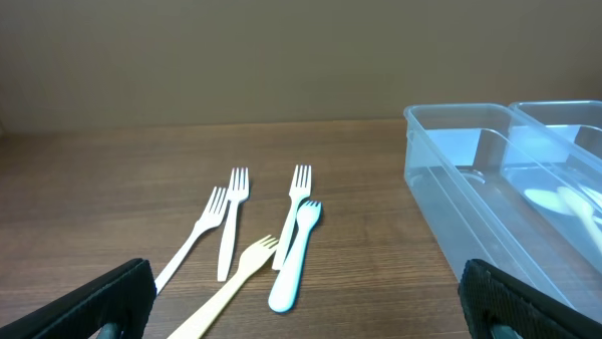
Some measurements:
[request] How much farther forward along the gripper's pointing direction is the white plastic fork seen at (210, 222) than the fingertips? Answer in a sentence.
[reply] Along the gripper's pointing direction, the white plastic fork seen at (210, 222) lies ahead of the fingertips by 9.2 inches.
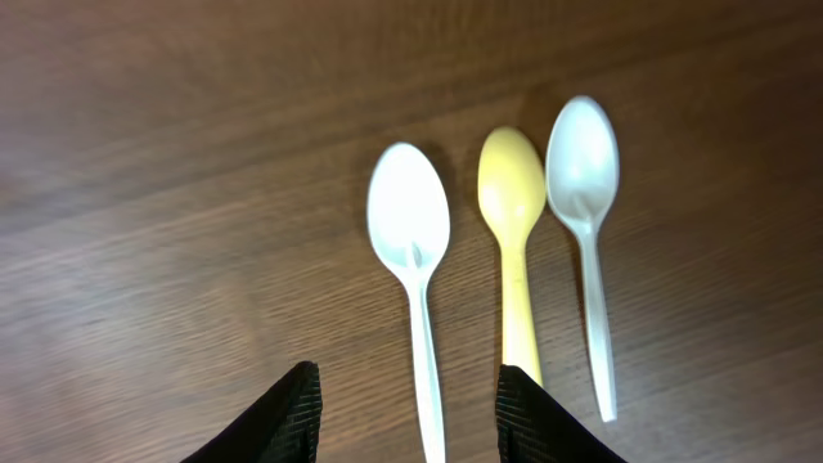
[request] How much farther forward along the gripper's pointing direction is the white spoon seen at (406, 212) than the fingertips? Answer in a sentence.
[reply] Along the gripper's pointing direction, the white spoon seen at (406, 212) lies ahead of the fingertips by 4.1 inches.
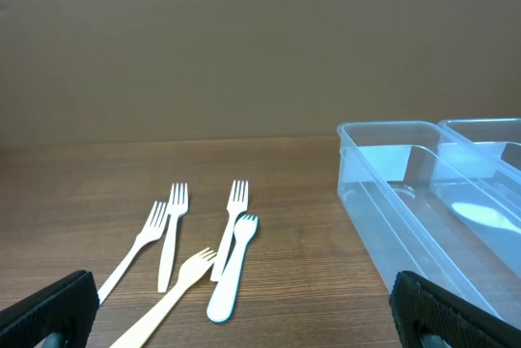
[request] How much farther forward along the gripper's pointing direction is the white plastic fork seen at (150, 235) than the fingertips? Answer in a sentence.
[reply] Along the gripper's pointing direction, the white plastic fork seen at (150, 235) lies ahead of the fingertips by 9.2 inches.
